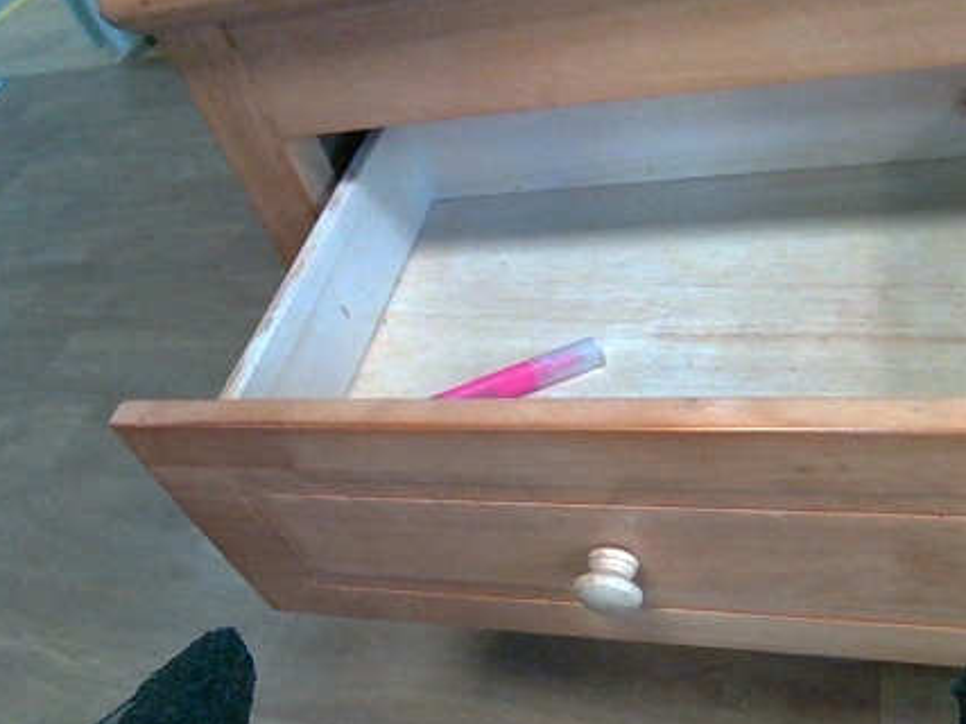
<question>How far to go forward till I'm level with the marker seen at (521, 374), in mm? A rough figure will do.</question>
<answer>324 millimetres</answer>
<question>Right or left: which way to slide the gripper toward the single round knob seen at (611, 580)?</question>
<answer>right</answer>
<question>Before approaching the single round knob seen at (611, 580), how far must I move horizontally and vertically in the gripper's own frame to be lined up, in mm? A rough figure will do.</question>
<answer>25 millimetres right; 126 millimetres down</answer>
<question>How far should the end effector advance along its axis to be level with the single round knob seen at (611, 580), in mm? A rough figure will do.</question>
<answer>176 millimetres</answer>
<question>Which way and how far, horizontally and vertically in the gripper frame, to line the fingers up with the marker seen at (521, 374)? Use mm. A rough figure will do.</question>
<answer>7 millimetres left; 115 millimetres down</answer>
